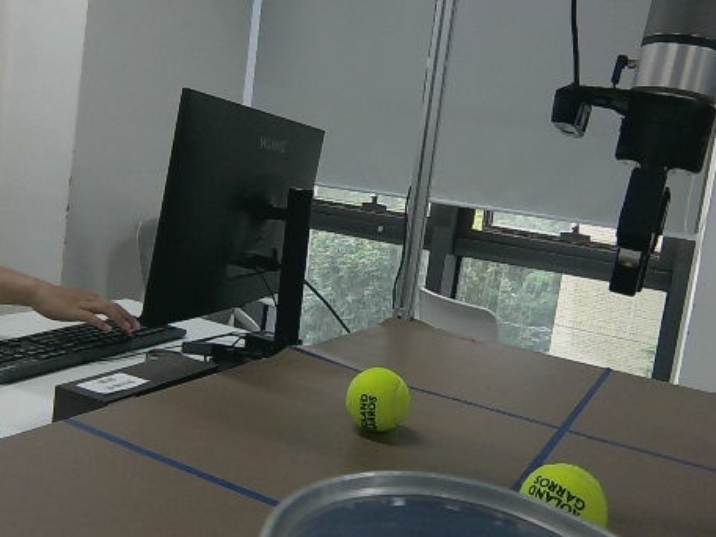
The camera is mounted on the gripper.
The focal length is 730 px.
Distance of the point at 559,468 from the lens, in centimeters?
It's 58.0 cm away.
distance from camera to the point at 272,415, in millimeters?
787 mm from the camera.
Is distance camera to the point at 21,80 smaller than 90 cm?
Nope.
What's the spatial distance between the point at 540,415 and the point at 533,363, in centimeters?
That's roughly 27.8 cm.
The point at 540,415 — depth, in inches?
Close to 36.3 in.
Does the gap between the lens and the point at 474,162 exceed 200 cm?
Yep.
